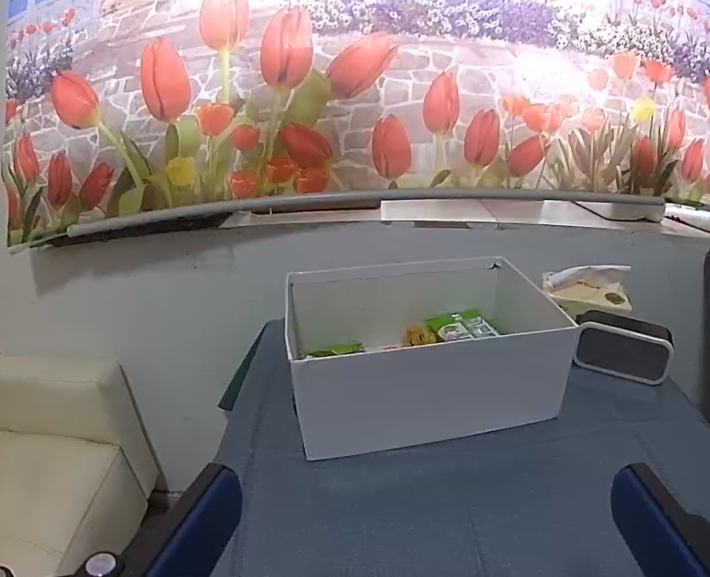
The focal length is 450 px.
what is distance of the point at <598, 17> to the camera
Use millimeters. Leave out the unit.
568
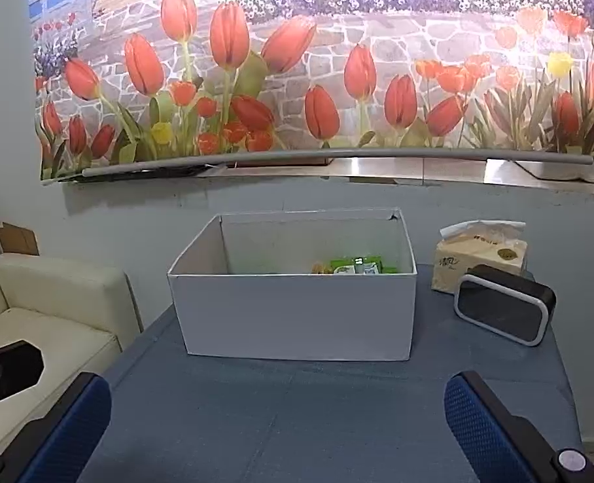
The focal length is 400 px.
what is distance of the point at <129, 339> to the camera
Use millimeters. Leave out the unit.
1064
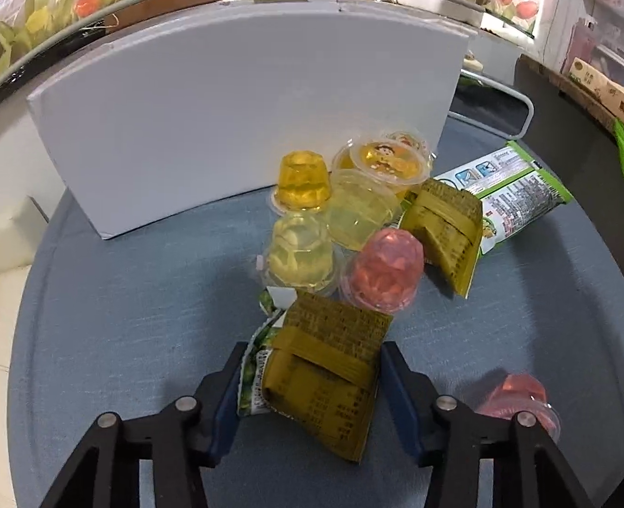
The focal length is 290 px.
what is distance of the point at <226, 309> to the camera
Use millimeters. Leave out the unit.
143
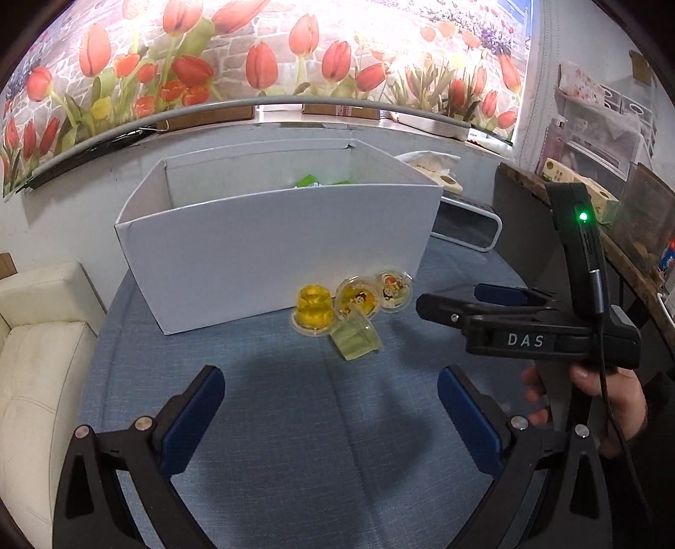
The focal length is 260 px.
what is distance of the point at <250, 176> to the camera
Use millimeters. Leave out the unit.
333
